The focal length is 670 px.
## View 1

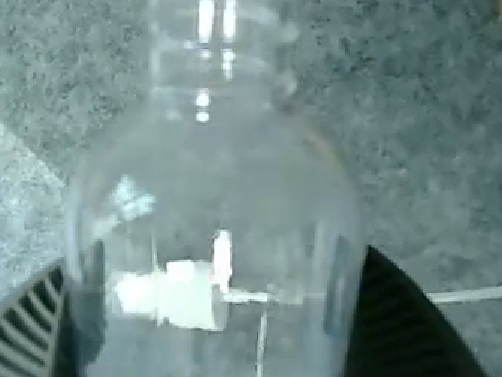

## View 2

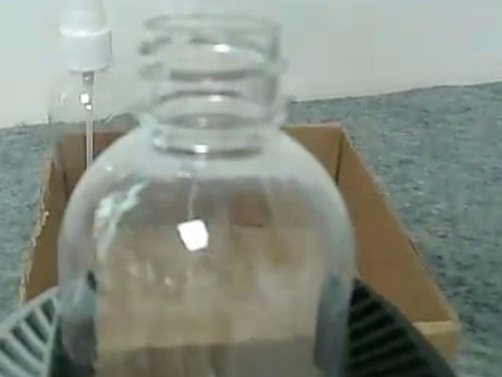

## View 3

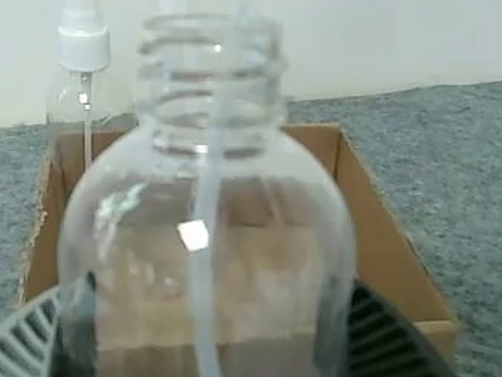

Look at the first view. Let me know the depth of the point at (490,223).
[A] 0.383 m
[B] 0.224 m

[B]

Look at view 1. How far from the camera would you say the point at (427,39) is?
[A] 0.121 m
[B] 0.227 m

[B]

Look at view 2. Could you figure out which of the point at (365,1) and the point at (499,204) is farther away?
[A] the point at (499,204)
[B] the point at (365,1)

[B]

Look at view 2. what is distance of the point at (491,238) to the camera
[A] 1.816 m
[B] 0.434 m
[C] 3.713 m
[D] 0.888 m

[B]

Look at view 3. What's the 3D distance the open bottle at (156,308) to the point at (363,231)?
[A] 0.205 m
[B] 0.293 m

[B]

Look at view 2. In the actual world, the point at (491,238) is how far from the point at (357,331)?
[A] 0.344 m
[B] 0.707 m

[A]

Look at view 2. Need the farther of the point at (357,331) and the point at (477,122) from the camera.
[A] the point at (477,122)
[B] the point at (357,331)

[A]

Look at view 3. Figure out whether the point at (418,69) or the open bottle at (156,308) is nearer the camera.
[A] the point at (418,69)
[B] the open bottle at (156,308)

[B]

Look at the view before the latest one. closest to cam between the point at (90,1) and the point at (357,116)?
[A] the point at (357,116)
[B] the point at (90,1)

[B]

